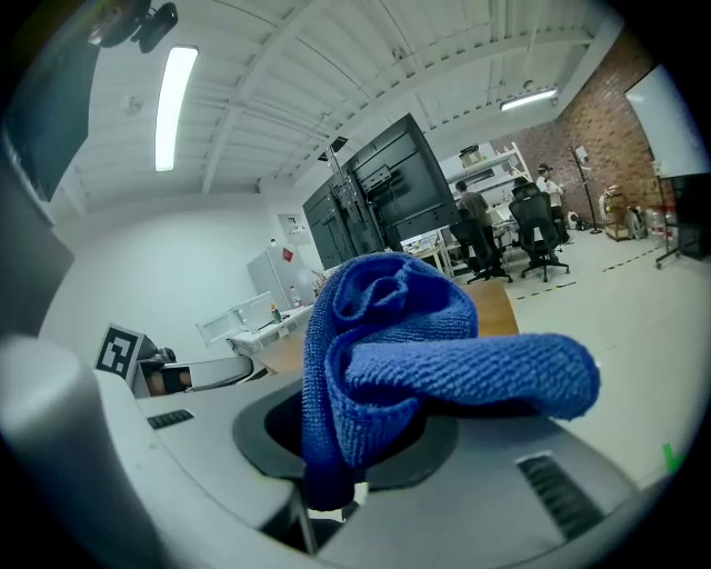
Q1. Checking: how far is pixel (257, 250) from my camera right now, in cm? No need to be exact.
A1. 222

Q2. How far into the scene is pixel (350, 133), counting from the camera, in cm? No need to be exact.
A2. 196

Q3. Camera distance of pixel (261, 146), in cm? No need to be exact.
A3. 174

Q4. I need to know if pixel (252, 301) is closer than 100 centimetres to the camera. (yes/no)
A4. No.

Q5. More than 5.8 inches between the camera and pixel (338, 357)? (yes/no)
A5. No.

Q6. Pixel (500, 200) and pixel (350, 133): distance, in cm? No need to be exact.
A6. 296

